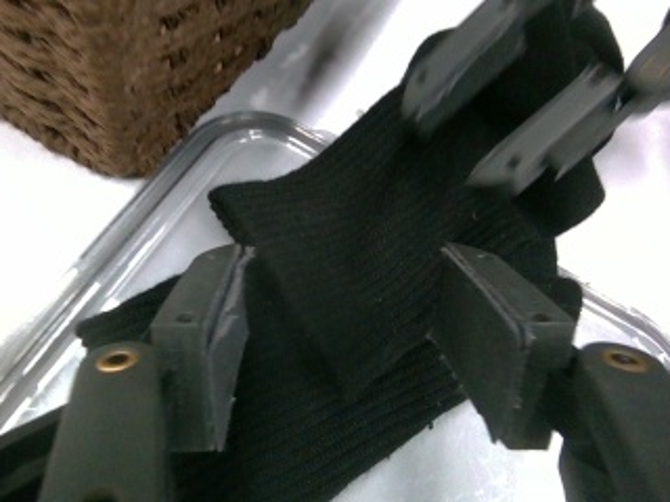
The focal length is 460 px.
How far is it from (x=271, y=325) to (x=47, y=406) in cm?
6.5

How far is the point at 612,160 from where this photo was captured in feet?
0.74

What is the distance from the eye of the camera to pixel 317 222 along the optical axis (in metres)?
0.12

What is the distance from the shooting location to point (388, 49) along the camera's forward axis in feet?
0.71

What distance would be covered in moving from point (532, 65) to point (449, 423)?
116mm

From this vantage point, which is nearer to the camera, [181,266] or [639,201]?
[181,266]

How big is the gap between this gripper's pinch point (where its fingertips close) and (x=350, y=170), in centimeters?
3.5

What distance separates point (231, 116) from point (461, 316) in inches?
4.85

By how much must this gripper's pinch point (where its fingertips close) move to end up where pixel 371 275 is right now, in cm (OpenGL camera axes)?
(0.9, 0.1, -0.5)

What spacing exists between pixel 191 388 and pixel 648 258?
0.673ft

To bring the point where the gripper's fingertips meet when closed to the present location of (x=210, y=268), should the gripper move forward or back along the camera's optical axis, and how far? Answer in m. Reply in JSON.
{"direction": "back", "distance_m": 0.026}

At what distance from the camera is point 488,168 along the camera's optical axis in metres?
0.12

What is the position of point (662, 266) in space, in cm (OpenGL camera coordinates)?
(13.7, -0.7, -20.1)

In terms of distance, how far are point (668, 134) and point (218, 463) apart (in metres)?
0.27

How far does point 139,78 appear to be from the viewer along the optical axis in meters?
0.12

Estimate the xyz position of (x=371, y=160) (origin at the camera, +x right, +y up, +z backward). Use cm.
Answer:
(1.0, 2.7, -13.4)

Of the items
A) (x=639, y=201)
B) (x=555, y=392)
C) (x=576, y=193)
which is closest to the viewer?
(x=555, y=392)

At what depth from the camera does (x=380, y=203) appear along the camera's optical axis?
0.426 feet

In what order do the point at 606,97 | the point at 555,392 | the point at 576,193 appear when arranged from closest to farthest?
1. the point at 555,392
2. the point at 606,97
3. the point at 576,193

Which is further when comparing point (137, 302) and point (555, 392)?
point (137, 302)

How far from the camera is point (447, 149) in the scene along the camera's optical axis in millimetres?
151

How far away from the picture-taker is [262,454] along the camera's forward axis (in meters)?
0.10

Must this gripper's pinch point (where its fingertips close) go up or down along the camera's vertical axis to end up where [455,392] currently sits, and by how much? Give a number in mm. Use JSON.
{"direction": "down", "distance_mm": 31}

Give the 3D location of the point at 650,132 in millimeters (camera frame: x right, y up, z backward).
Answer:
(161, 61, -244)

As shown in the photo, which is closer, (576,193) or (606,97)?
(606,97)

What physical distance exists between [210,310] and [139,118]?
87 millimetres

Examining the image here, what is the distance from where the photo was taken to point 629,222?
208 millimetres
